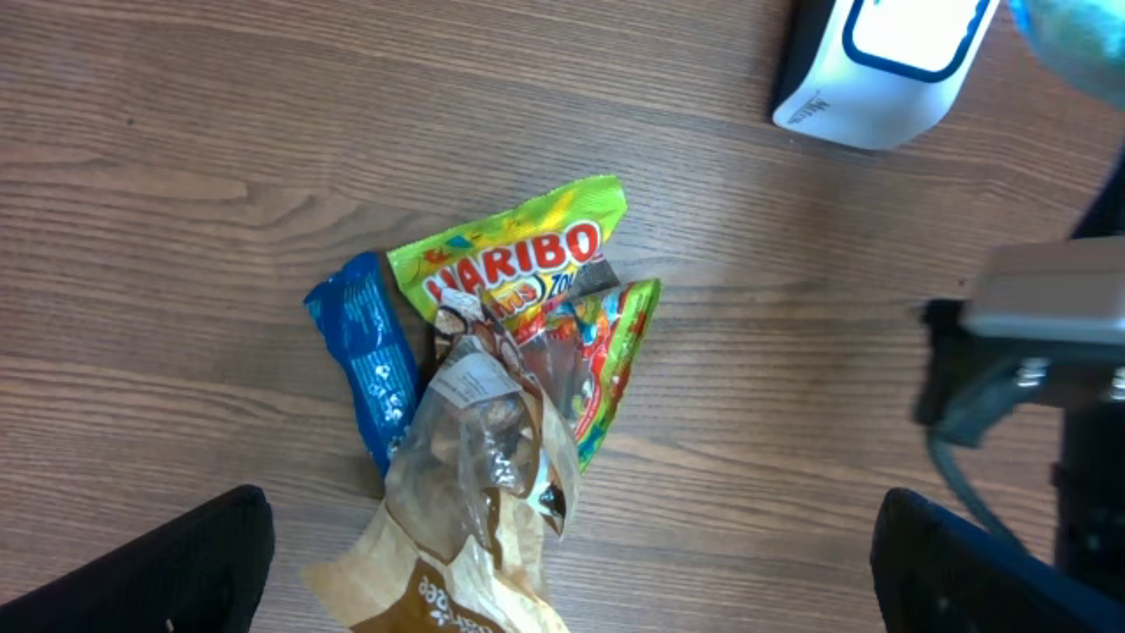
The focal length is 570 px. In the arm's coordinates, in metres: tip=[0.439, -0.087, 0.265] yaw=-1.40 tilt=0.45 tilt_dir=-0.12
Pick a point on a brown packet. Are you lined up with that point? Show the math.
Brown packet: pixel (440, 572)
Where the gripper would land: (509, 373)
Offset right in the picture: about -0.033 m
Offset up in the picture: about -0.094 m
Picture right, in the arm's axes = (cos(yaw), sin(yaw)) = (cos(-1.40), sin(-1.40)) = (0.170, -0.985)
Picture up, in the arm's axes = (-sin(yaw), cos(yaw)) = (0.985, 0.170)
Move = offset right * picture right + offset up * picture up = -0.033 * (0.170, -0.985) + (-0.094) * (0.985, 0.170) = (-0.098, 0.017) m
Goal = tip + move = (0.439, -0.087) + (-0.098, 0.017) = (0.341, -0.070) m
Length of the move = sqrt((-0.098)^2 + 0.017^2) = 0.099 m
Lined up (within 0.02 m)? 0.099 >= 0.02, so no
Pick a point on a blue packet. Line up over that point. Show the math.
Blue packet: pixel (345, 301)
Where the gripper would land: (509, 373)
Offset right in the picture: about -0.085 m
Offset up in the picture: about 0.035 m
Picture right, in the arm's axes = (cos(yaw), sin(yaw)) = (cos(-1.40), sin(-1.40)) = (0.170, -0.985)
Picture up, in the arm's axes = (-sin(yaw), cos(yaw)) = (0.985, 0.170)
Move = offset right * picture right + offset up * picture up = -0.085 * (0.170, -0.985) + 0.035 * (0.985, 0.170) = (0.020, 0.090) m
Goal = tip + move = (0.439, -0.087) + (0.020, 0.090) = (0.459, 0.003) m
Length of the move = sqrt(0.020^2 + 0.090^2) = 0.092 m
Lined up already (within 0.02 m)? 0.092 >= 0.02, so no
